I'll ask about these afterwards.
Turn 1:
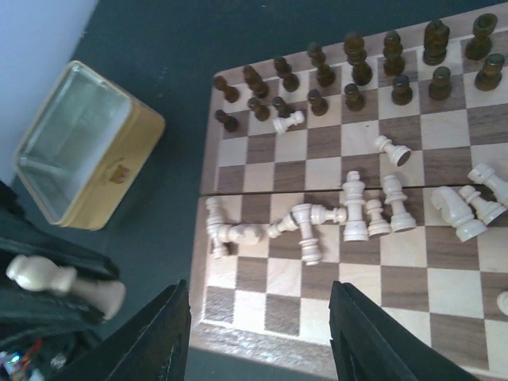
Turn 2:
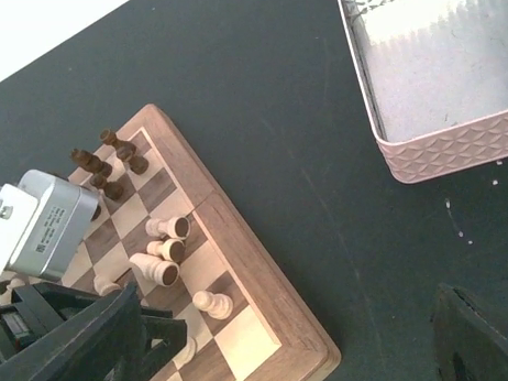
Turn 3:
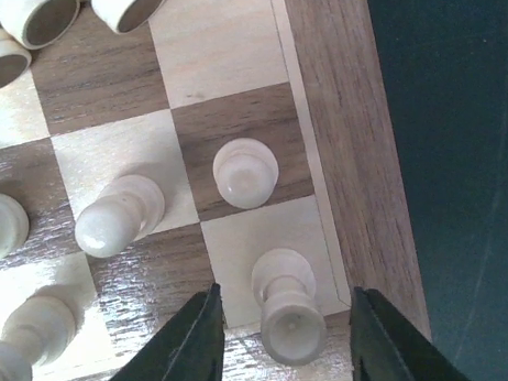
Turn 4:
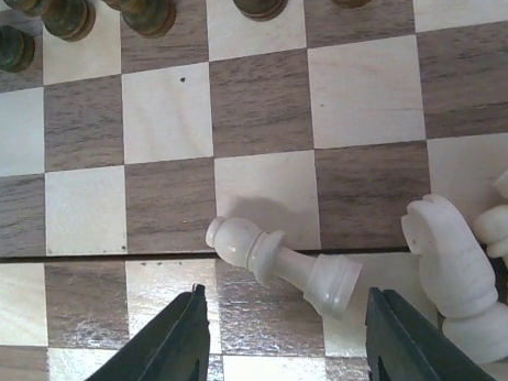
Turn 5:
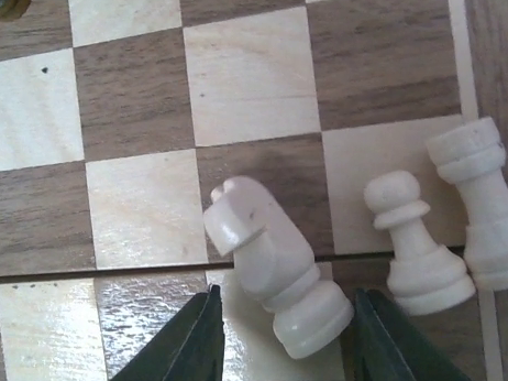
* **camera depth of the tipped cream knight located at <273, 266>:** 9 cm
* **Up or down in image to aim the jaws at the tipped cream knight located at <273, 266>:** up
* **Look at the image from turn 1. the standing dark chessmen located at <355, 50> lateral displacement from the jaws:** right 7 cm
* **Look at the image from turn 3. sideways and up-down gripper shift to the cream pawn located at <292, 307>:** right 0 cm; up 1 cm
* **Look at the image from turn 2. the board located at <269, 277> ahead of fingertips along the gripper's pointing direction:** 14 cm
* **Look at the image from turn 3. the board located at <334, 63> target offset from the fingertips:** right 1 cm; up 5 cm; forward 4 cm
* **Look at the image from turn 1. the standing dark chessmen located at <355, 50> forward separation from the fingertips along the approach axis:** 18 cm
